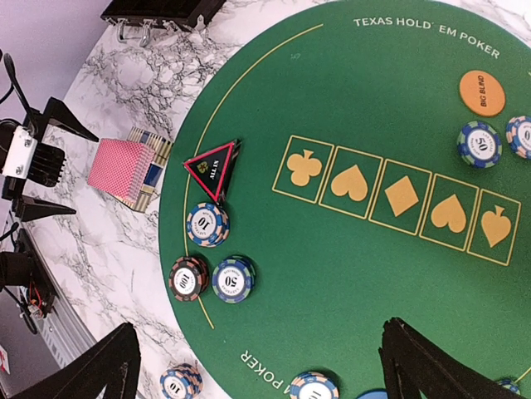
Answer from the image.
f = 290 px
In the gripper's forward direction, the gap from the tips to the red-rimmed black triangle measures 203 millimetres.
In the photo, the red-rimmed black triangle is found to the left of the gripper.
